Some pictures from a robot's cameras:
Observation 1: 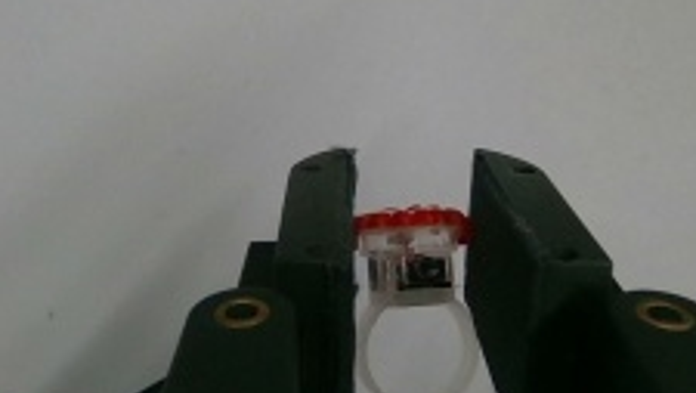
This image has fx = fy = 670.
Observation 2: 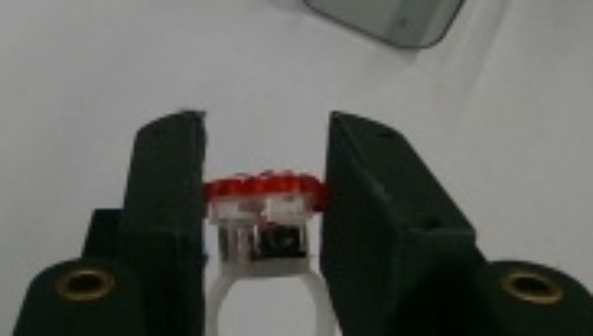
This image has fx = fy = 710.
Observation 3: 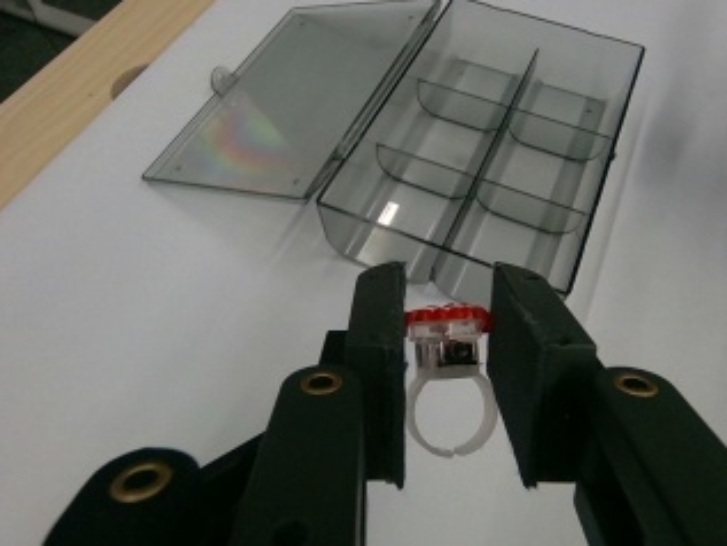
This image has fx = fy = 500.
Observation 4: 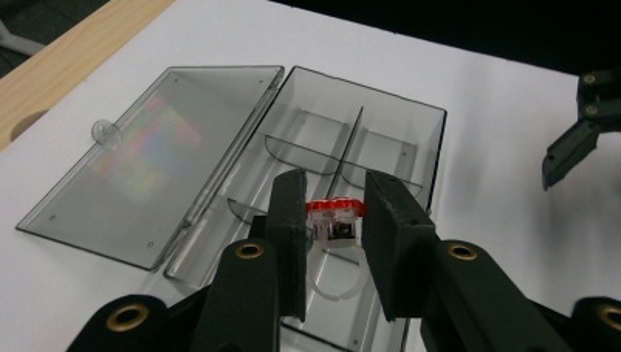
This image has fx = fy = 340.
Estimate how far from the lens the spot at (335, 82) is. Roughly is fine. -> ~26 centimetres.
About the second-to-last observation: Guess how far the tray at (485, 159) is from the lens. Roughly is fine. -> ~27 centimetres.
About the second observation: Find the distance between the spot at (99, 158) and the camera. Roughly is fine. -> ~24 centimetres.
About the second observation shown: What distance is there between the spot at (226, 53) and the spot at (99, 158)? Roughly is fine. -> ~6 centimetres.
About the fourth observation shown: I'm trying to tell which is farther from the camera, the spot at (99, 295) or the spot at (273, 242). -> The spot at (99, 295).
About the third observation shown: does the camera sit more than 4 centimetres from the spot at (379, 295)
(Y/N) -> Y.
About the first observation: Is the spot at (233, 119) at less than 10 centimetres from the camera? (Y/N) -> N.
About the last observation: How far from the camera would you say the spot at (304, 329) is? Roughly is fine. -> ~20 centimetres.
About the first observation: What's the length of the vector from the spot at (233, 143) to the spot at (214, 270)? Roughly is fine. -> ~4 centimetres.
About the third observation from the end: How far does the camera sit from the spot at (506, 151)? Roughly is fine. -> ~27 centimetres.
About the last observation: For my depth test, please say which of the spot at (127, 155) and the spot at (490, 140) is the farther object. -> The spot at (490, 140).
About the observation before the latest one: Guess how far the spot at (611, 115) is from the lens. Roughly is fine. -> ~29 centimetres.
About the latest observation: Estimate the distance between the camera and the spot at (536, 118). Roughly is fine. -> ~31 centimetres.
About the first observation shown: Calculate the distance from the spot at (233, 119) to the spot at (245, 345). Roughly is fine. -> ~13 centimetres.
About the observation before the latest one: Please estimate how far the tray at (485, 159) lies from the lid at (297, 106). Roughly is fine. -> ~13 centimetres.
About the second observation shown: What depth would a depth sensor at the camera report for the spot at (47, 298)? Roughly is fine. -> ~7 centimetres.
